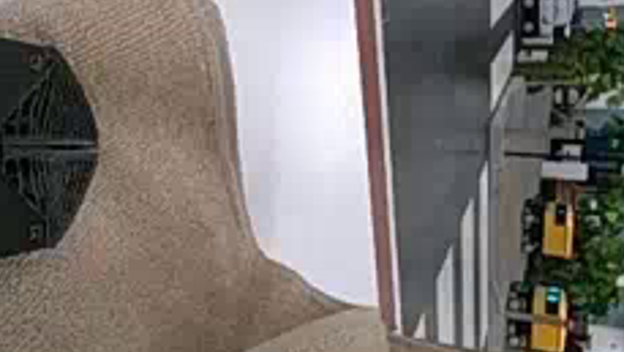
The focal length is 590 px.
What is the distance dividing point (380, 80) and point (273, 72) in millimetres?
2877

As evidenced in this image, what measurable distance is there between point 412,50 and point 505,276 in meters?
5.629

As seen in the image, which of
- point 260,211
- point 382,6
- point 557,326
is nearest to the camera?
point 260,211

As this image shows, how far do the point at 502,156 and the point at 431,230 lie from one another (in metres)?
3.017

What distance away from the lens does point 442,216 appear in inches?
185.55

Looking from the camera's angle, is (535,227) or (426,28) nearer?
(426,28)

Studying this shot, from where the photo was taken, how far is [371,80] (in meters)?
3.050

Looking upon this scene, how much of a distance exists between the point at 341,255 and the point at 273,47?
0.617 ft

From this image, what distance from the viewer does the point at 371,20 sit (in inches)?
117.29

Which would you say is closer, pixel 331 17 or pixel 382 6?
pixel 331 17

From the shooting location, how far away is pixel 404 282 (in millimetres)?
3839

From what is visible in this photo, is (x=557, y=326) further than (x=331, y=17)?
Yes

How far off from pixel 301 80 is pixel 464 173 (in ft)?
17.352

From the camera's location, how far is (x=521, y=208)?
9.345 meters

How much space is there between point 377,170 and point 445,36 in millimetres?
1756

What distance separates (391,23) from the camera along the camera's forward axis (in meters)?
3.268

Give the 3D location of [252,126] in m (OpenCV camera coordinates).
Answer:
(-0.033, -0.028, 0.328)

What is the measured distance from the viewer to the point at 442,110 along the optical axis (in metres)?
4.532

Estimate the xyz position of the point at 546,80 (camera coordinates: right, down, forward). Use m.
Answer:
(3.327, -1.363, 8.426)

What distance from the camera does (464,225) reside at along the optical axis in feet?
18.290

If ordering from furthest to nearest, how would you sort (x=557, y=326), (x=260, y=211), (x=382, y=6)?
1. (x=557, y=326)
2. (x=382, y=6)
3. (x=260, y=211)

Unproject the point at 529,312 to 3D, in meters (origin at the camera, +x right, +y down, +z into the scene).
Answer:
(2.835, 1.769, 7.856)

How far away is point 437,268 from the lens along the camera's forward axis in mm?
4599
